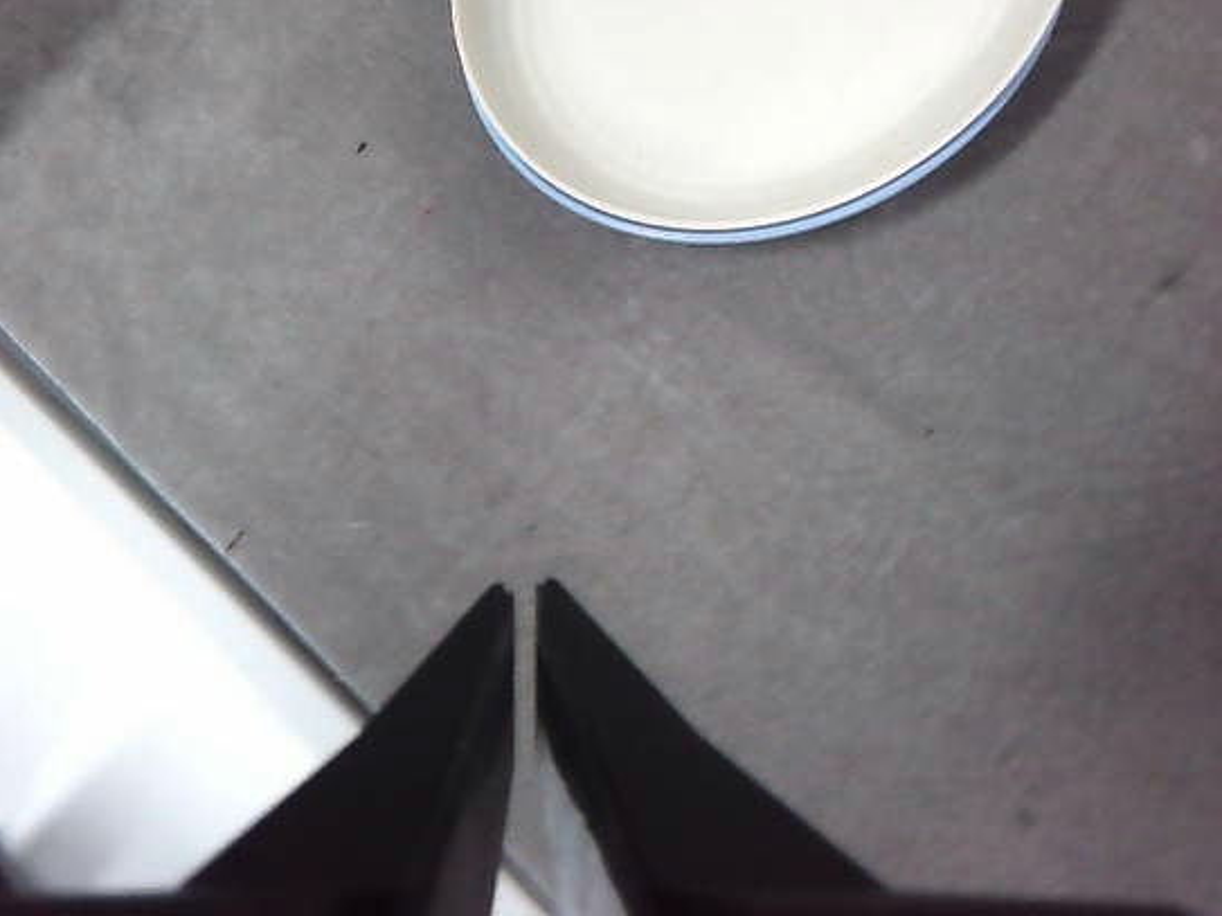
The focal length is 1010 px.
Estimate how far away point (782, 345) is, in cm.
32.7
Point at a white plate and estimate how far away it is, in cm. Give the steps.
Location: (773, 19)
Endpoints: (455, 40), (1047, 40)
Size in pixels = 1047 - 455 = 592 px
Actual size ~ 19.0 cm
Distance = focal length * actual size / size in pixels = 1010 * 19.0 / 592 = 32.4 cm
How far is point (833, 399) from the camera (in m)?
0.317
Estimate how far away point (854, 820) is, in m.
0.287
